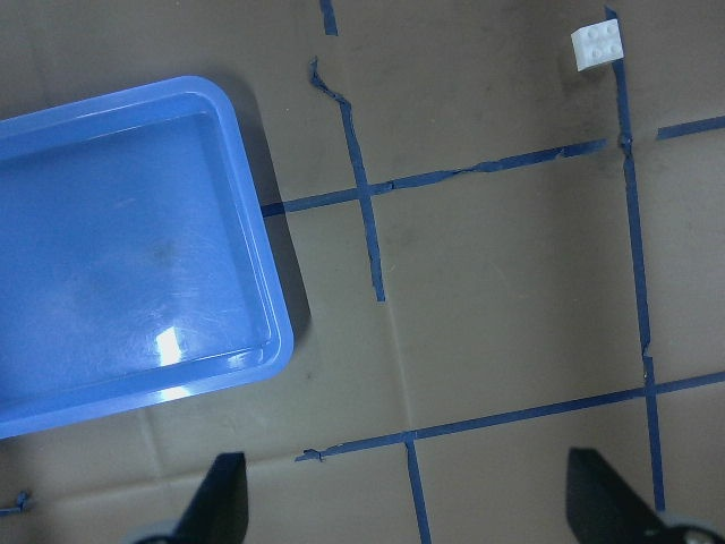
Input: From this vantage point, how far off is the spot at pixel [228, 125] in meters?
Output: 0.431
Input: Give me the depth of the spot at pixel [3, 479]. Give it in meters.
Output: 0.513
Input: Could you work out the distance between the spot at pixel [3, 479] and the spot at pixel [228, 125] in meters?
Output: 0.417
